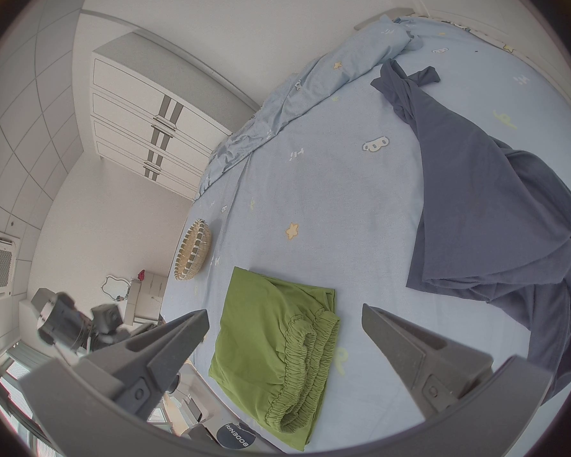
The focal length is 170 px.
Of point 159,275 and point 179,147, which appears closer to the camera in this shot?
point 179,147

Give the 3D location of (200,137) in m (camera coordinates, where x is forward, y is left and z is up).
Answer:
(1.288, 0.766, 0.832)

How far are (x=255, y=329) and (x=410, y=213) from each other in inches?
11.57

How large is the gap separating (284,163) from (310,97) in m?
0.282

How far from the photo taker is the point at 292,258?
0.311m

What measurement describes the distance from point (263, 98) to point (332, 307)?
6.011ft

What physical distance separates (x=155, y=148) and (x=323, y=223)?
203.8cm

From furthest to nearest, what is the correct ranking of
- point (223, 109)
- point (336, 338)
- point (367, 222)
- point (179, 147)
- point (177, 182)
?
1. point (177, 182)
2. point (179, 147)
3. point (223, 109)
4. point (367, 222)
5. point (336, 338)

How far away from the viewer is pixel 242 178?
0.677 m

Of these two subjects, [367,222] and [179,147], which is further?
[179,147]

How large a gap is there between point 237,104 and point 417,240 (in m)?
1.787

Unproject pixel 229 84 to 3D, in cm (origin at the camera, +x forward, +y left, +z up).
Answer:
(122.9, 52.2, 137.0)

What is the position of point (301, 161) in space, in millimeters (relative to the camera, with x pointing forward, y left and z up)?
(416, -43, 174)

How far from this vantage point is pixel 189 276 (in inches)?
21.70

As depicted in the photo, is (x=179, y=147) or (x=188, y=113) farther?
(x=179, y=147)

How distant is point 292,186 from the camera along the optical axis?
40.1 cm

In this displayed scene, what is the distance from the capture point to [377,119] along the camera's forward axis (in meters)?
0.288

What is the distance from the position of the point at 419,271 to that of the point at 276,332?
0.658 feet

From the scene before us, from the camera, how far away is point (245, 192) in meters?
0.590

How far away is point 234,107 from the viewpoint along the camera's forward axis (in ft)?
4.257

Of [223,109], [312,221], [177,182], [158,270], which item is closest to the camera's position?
[312,221]

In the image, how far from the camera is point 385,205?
22.4 centimetres

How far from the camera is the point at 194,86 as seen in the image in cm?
101.7
